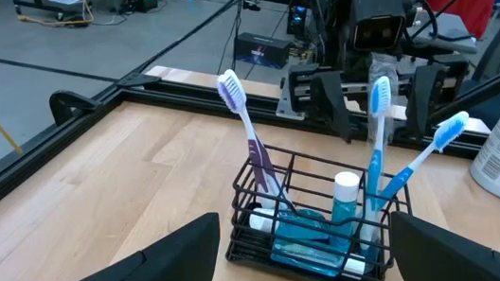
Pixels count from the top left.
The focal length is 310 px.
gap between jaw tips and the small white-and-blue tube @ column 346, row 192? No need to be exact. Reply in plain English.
Around 181 mm to the small white-and-blue tube @ column 346, row 192.
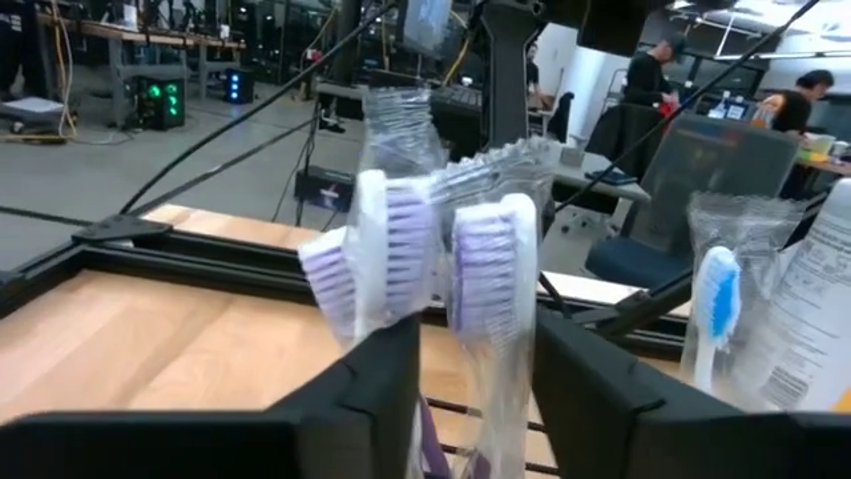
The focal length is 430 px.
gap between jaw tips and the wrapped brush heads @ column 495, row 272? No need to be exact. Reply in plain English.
Around 20 mm to the wrapped brush heads @ column 495, row 272.
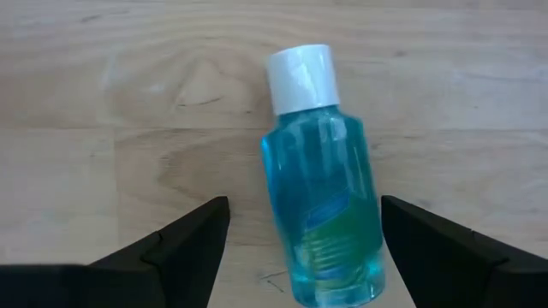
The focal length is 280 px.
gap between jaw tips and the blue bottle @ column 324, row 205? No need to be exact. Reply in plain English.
Around 20 mm to the blue bottle.
